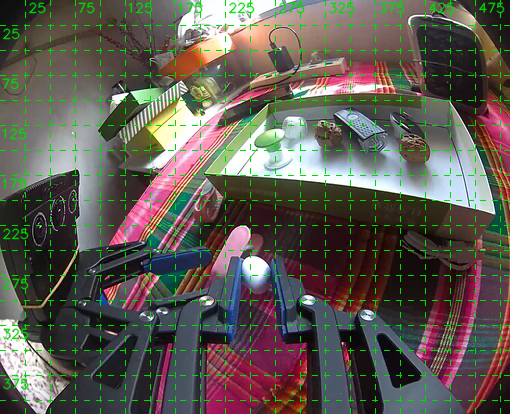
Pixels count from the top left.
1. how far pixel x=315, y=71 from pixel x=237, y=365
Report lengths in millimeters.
Approx. 504 mm
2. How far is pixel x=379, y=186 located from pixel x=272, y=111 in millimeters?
Approx. 186 mm
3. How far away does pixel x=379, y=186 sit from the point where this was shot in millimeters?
Approx. 134 mm
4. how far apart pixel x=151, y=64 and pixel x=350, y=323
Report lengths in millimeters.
Approx. 958 mm
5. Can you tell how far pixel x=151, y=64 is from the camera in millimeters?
Approx. 559 mm
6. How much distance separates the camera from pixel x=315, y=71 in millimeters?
Approx. 338 mm
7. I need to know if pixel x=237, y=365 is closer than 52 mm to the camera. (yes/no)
No
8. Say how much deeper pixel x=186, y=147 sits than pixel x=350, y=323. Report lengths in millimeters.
Approx. 334 mm
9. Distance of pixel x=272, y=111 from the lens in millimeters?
Approx. 251 mm
